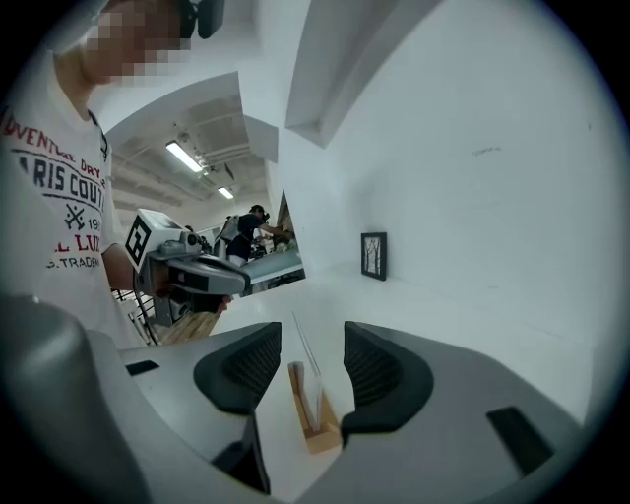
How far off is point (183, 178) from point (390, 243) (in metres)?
4.744

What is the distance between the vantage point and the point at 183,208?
3791mm

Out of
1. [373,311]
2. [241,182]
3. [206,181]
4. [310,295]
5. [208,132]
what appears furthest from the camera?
[241,182]

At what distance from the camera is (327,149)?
599 millimetres

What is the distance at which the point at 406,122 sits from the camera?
0.237 meters

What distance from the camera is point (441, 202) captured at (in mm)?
236

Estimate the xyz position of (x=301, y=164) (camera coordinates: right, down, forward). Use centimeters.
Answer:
(-5.4, -38.1, 62.0)

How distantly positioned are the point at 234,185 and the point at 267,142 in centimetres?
450.3

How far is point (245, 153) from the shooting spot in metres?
2.617

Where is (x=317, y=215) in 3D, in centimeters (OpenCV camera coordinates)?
(1.7, -15.3, 65.7)

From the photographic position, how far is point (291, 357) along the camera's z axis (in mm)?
255

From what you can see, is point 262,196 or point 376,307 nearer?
point 376,307

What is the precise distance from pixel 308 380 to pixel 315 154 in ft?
2.577

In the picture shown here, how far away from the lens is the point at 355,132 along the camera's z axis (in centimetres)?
40.0

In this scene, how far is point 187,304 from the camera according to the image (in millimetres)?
174

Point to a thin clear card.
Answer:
(307, 369)

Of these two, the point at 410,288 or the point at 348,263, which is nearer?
the point at 410,288

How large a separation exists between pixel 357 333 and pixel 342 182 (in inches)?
23.84
